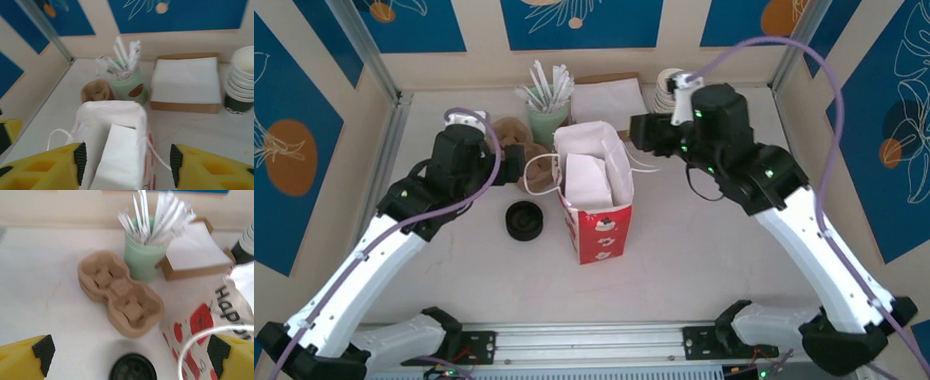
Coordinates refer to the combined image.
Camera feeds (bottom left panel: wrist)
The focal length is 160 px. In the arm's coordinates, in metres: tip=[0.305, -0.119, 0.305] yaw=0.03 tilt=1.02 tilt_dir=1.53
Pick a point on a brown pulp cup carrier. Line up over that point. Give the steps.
Brown pulp cup carrier: at (119, 294)
Going straight down, the gripper lands at: (115, 370)
Gap right in the picture ≈ 0.000 m
Gap up in the picture ≈ 0.139 m
Picture right, in the arm's axes = (cos(yaw), sin(yaw)) = (cos(0.03), sin(0.03)) = (1.000, 0.030)
Picture up, in the arm's axes = (-sin(yaw), cos(yaw)) = (-0.030, 1.000)
Move = gap right · picture right + gap up · picture up = 0.000 · (1.000, 0.030) + 0.139 · (-0.030, 1.000) = (-0.004, 0.139) m
Goal = tip + move = (0.305, -0.119) + (-0.004, 0.139) = (0.301, 0.020) m
Distance to move = √((-0.004)² + 0.139²) = 0.139 m
Lined up before the move (within 0.02 m)? 0.139 ≥ 0.02, so no
